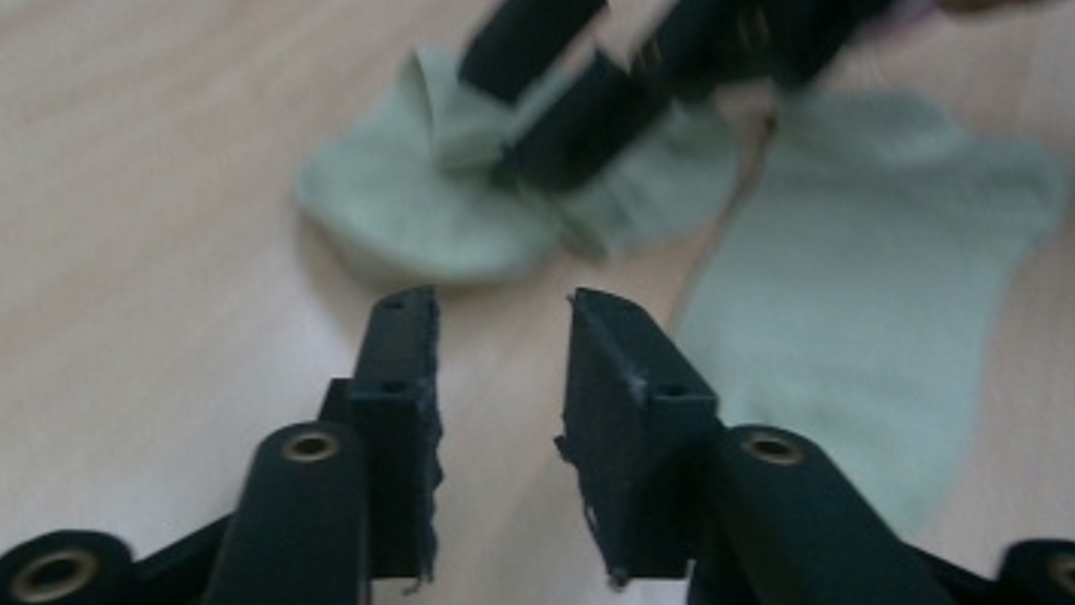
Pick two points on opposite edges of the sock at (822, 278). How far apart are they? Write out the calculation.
Real size: about 7.6 cm
Endpoints: (726, 237), (985, 347)
Size in pixels = sqrt((985 - 726)^2 + (347 - 237)^2) = 281 px
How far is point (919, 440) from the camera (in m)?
0.16
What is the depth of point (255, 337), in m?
0.17
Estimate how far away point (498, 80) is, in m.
0.19
